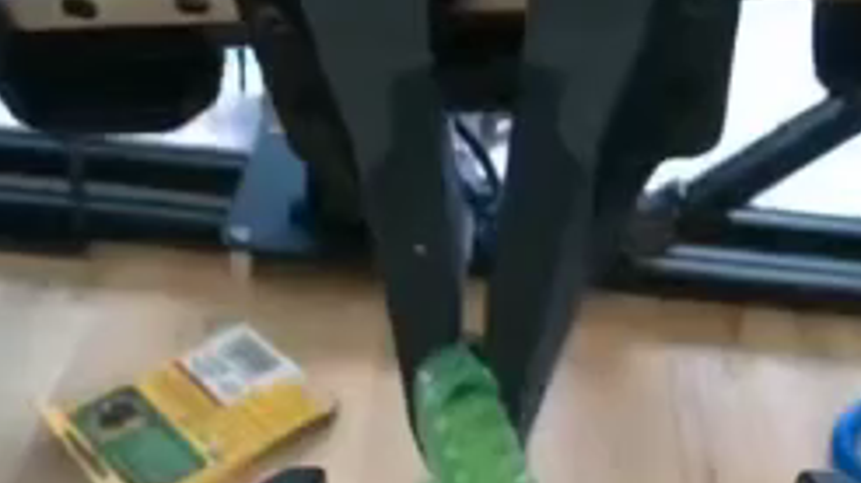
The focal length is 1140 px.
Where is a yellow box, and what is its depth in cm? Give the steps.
Pixel: (183, 418)
Edge pixels: (85, 474), (307, 378)
Size in pixels = sqrt((307 - 85)**2 + (474 - 378)**2) = 242 px
Actual size ~ 10.4 cm
Depth = focal length * actual size / size in pixels = 1140 * 10.4 / 242 = 49.0 cm
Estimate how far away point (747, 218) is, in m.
0.633
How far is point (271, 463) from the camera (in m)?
0.485
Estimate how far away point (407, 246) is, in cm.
15.2
